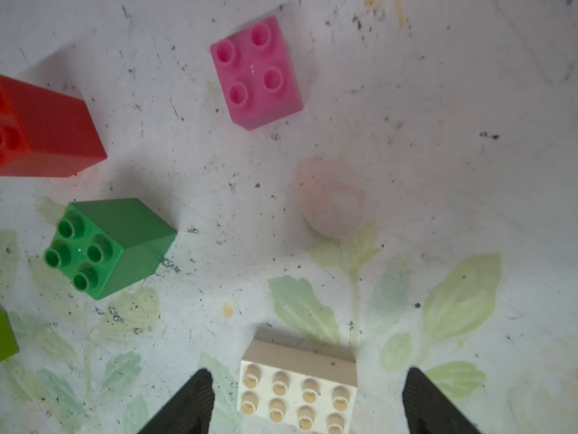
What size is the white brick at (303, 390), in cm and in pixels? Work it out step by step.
Real span ≈ 6.2 cm
Opposite edges: (240, 376), (355, 402)
Span in the image = √((355 − 240)² + (402 − 376)²) = 118 px
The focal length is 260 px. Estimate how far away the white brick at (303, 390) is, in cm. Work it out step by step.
Distance = focal length × real span / span in the image = 260 × 6.2 / 118 = 13.7 cm
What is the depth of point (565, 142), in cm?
11.5
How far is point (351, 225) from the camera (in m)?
0.136
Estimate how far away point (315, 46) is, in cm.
12.3
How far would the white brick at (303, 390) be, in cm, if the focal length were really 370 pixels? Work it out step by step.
Distance = focal length × real span / span in the image = 370 × 6.2 / 118 = 19.4 cm
